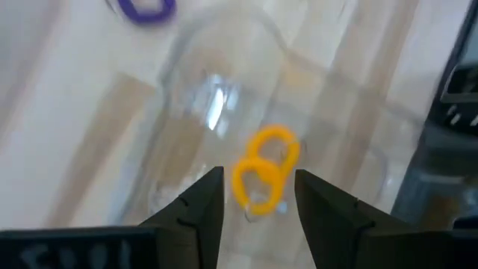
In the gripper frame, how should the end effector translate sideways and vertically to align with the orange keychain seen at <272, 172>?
right by 21 mm, down by 61 mm
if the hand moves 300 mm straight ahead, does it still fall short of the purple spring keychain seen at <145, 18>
no
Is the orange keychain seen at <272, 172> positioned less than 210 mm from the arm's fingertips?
yes
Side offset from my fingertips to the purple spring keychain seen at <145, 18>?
left by 92 mm
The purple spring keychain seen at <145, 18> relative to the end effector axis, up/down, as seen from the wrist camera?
up by 80 mm
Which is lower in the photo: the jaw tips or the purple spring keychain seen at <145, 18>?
the jaw tips
